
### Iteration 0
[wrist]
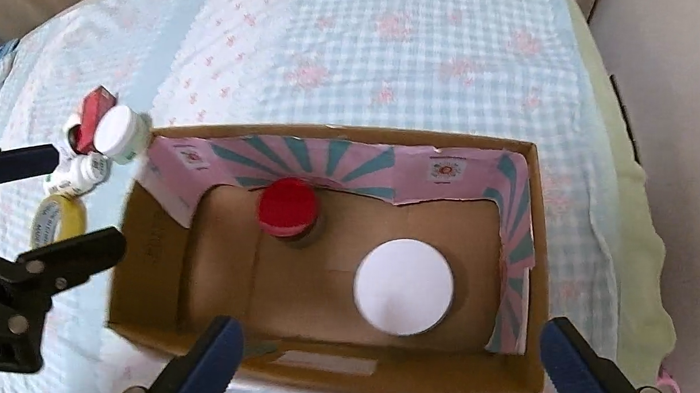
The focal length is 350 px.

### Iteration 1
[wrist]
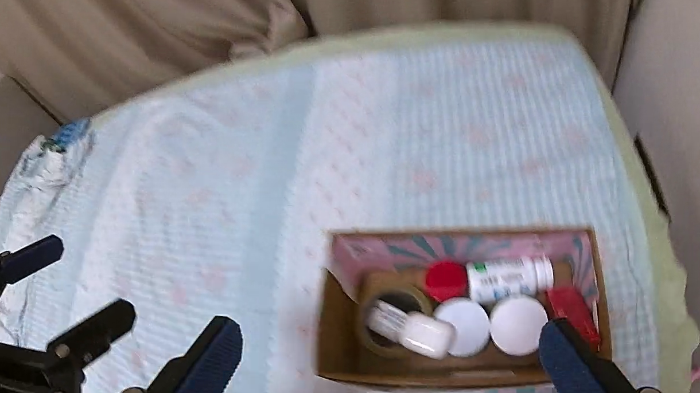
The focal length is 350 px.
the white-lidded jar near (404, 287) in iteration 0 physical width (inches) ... 2.8
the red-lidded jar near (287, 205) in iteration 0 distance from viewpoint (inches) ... 10.7
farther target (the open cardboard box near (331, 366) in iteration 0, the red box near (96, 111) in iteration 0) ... red box
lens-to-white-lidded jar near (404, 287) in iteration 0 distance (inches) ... 9.4
